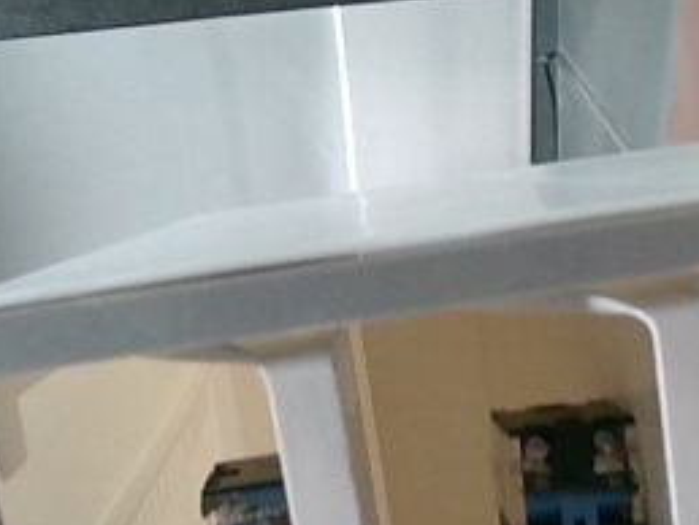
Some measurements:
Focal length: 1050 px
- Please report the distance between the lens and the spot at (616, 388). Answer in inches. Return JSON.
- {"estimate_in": 10}
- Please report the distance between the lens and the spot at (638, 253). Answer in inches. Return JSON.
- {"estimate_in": 7}
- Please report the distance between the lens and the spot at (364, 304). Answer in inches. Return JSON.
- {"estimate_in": 7}
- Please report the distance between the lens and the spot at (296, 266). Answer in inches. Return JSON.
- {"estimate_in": 7}
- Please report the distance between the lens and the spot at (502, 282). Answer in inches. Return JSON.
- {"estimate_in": 7}
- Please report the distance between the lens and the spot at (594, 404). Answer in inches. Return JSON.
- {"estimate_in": 10}
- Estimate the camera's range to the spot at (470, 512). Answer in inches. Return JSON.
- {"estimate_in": 10}
